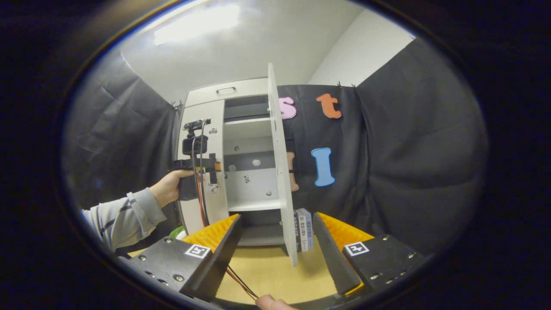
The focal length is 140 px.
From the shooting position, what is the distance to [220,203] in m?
0.332

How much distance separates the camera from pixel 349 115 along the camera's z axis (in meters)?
0.690

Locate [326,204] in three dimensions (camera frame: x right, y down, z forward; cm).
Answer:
(24.4, 25.3, 59.9)

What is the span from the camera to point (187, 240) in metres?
0.072

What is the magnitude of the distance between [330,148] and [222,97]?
53.8 cm

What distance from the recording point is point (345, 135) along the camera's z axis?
2.188ft

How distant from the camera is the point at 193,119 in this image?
37.7 centimetres

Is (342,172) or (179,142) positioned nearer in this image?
(179,142)

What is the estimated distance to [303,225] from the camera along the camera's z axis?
0.358 meters

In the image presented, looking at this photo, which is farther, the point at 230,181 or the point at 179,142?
the point at 230,181

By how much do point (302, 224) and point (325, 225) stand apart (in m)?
0.286

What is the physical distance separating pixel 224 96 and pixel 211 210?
1.332 feet

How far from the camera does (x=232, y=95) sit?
1.311ft

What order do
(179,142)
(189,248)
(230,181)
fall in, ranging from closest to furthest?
(189,248) < (179,142) < (230,181)

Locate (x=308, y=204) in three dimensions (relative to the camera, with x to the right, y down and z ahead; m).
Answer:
(0.143, 0.235, 0.578)

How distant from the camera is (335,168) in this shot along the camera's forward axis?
629 millimetres

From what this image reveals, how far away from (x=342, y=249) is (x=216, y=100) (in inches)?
19.86

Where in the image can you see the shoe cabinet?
[224,159]
